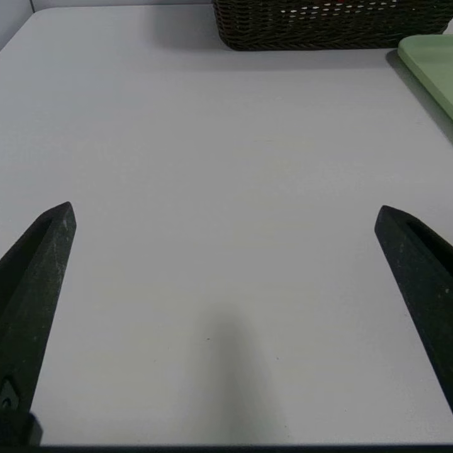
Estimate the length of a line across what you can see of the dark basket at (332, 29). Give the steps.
True size ≈ 24.0 cm
Edge pixels: (217, 25), (447, 25)
Apparent size = 447 - 217 = 230 px
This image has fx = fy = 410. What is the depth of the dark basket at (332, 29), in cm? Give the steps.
Distance = focal length * true size / apparent size = 410 * 24.0 / 230 = 42.8 cm
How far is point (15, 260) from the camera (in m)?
0.09
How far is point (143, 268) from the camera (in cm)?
22.4
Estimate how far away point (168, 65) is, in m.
0.41
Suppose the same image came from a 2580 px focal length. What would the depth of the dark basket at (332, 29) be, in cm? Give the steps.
Distance = focal length * true size / apparent size = 2580 * 24.0 / 230 = 269.2 cm
